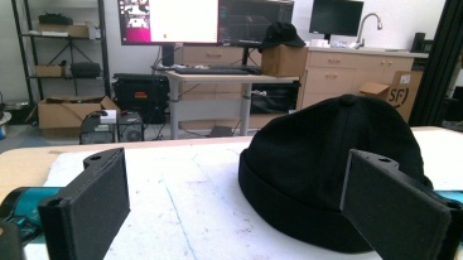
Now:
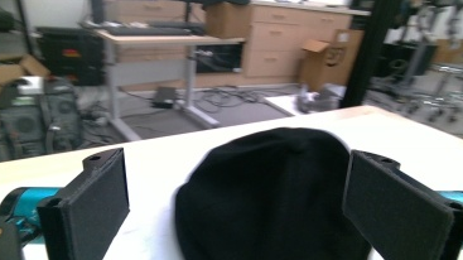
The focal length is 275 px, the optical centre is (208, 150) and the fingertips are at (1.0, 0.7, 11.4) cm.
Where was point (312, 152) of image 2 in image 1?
[360, 106]
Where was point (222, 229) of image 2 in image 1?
[282, 164]
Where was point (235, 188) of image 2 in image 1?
[293, 139]
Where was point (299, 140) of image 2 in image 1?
[350, 98]
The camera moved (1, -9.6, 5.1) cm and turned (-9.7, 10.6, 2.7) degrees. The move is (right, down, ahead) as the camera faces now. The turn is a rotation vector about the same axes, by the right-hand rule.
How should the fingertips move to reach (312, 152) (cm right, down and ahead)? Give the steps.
Same point in image 1: (360, 106)
Lens distortion: small
Without the rotation = (360, 106) rotated by (9.7, -10.6, -2.7) degrees = (301, 56)
Parallax in y = 56 - 152 = -96 px
Pixels from centre = 56 - 150 = -94 px
Depth = (focal length * move down - pixels from centre * move ahead) / parallax = (275 * (-9.6) - (-94) * 5.1) / (-96) = (-2640 - (-479.4)) / (-96) = -2160.6 / (-96) = 22.5 cm
Right of the camera = (x - centre x) * depth / focal length = (312 - 208) * 22.5 / 275 = 8.5 cm
Down from the camera = (y - centre y) * depth / focal length = (152 - 150) * 22.5 / 275 = 0.2 cm
Offset = (right, down, depth) - fingertips = (8.5, 0.2, 22.5) - (1.0, 0.7, 11.4) = (7.5, -0.5, 11.1) cm
Between the fingers? no
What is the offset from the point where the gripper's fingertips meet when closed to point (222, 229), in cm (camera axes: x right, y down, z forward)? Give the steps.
Same point in image 1: (282, 164)
Lens distortion: small
Without the rotation = (282, 164) rotated by (9.7, -10.6, -2.7) degrees = (229, 115)
Parallax in y = 115 - 229 = -114 px
Pixels from centre = 115 - 150 = -35 px
Depth = (focal length * move down - pixels from centre * move ahead) / parallax = (275 * (-9.6) - (-35) * 5.1) / (-114) = (-2640 - (-178.5)) / (-114) = -2461.5 / (-114) = 21.6 cm
Right of the camera = (x - centre x) * depth / focal length = (222 - 208) * 21.6 / 275 = 1.1 cm
Down from the camera = (y - centre y) * depth / focal length = (229 - 150) * 21.6 / 275 = 6.2 cm
Offset = (right, down, depth) - fingertips = (1.1, 6.2, 21.6) - (1.0, 0.7, 11.4) = (0.1, 5.5, 10.2) cm
Between the fingers? no
